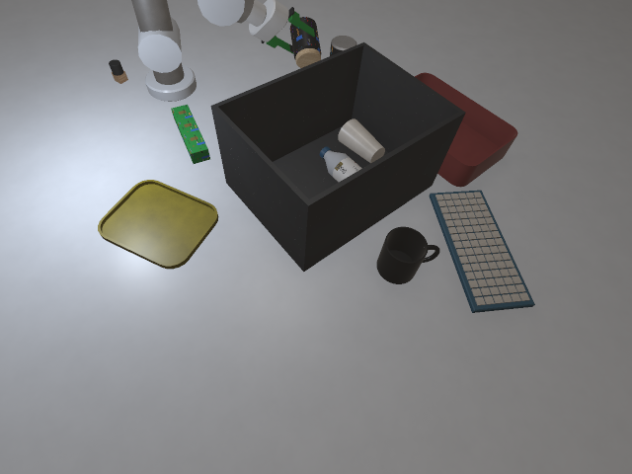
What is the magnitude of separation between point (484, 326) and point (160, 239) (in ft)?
2.238

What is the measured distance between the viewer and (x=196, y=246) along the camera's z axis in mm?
803

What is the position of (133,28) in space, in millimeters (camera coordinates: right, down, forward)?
(-593, -680, 1259)

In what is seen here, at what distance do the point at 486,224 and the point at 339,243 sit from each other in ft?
1.134

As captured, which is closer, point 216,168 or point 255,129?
point 255,129

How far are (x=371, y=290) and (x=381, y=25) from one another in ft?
3.406

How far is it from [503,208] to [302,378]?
618mm

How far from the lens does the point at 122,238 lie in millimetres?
814

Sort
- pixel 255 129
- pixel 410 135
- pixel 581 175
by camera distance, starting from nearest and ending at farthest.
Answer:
pixel 255 129
pixel 410 135
pixel 581 175

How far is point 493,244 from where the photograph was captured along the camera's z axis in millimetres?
844

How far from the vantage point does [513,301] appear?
773mm

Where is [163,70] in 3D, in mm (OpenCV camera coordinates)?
(-395, -430, 1000)

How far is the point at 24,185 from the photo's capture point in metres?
0.880

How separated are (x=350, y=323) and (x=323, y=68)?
549mm

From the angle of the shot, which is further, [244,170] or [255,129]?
[255,129]

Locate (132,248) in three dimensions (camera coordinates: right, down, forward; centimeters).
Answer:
(-38.0, 2.4, 80.2)

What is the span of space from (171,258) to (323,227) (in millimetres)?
328

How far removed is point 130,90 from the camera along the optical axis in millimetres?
1086

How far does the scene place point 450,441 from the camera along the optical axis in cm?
63.9

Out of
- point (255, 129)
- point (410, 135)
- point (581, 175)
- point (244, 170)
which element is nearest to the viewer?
point (244, 170)

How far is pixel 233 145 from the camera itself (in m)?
0.748

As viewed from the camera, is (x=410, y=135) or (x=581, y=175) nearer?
(x=410, y=135)

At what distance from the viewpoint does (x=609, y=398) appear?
0.693m
